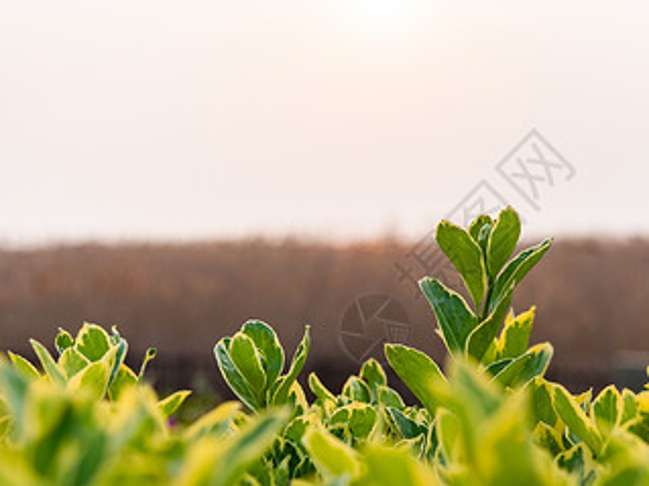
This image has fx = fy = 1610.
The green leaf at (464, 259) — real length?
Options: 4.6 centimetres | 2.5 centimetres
4.6 centimetres
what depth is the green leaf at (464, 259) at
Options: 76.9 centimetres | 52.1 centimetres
76.9 centimetres
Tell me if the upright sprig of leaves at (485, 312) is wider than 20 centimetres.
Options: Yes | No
No
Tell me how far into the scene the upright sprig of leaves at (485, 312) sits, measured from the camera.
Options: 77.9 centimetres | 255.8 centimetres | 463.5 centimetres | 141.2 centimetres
77.9 centimetres
